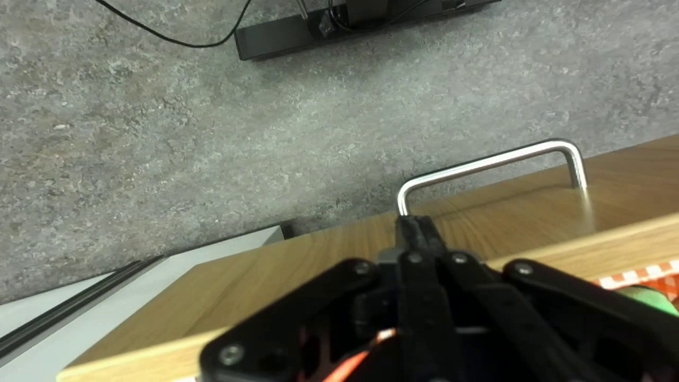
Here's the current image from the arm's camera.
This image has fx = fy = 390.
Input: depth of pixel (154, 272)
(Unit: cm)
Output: 79.2 centimetres
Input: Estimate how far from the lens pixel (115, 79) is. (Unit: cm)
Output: 101.2 centimetres
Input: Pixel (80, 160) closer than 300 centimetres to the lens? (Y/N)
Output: Y
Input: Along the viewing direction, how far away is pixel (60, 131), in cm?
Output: 104.4 centimetres
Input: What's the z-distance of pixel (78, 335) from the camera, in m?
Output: 0.539 metres
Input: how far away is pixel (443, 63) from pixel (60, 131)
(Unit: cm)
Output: 101.3 centimetres
